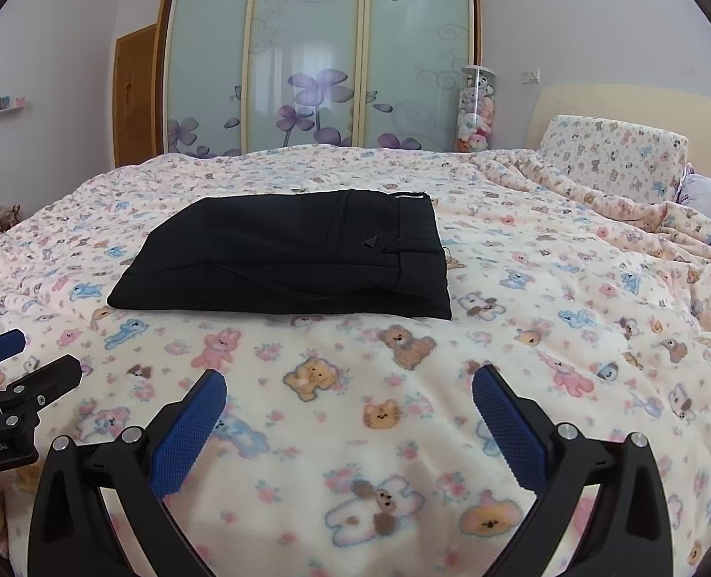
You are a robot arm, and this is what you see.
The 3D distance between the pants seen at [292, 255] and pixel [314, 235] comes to 2.1 inches.
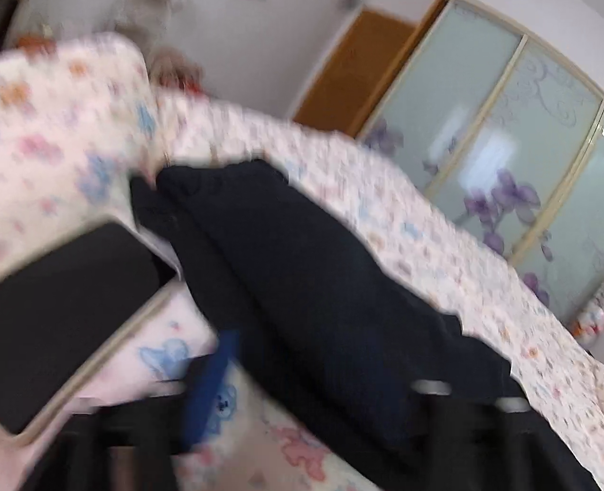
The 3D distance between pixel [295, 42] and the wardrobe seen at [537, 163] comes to 92.8 inches.
